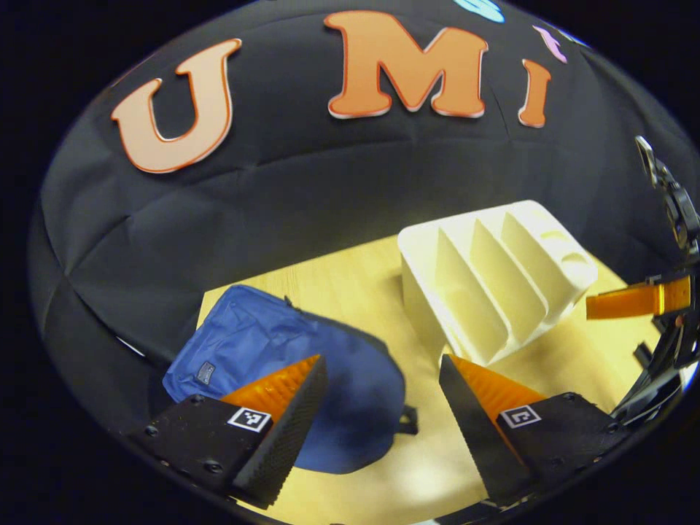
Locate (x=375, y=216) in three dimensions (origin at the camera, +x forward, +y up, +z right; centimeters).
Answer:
(56.4, 12.9, 6.3)

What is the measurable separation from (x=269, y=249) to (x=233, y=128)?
0.331m

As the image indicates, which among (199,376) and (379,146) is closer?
(199,376)

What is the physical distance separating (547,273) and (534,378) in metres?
0.240

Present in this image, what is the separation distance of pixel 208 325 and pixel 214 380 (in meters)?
0.126

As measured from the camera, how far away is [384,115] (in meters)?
0.374

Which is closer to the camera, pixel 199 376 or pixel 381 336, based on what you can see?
pixel 199 376

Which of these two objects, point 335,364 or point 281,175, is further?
point 281,175

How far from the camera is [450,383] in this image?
11.1 cm

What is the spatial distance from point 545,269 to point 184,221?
0.782 meters

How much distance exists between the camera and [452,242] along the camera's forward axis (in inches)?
13.88

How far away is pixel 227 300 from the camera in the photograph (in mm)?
395

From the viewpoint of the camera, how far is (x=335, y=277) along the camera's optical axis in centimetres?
54.3

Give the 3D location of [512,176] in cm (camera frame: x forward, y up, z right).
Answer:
(57.3, 32.5, 51.9)

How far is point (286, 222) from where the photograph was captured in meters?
0.508

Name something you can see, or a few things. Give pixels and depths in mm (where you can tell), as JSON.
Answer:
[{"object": "soft blue cloth schoolbag", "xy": [270, 335], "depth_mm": 352}, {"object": "wooden table", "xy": [566, 364]}]

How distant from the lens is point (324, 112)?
1.127 feet

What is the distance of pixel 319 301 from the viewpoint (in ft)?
1.634
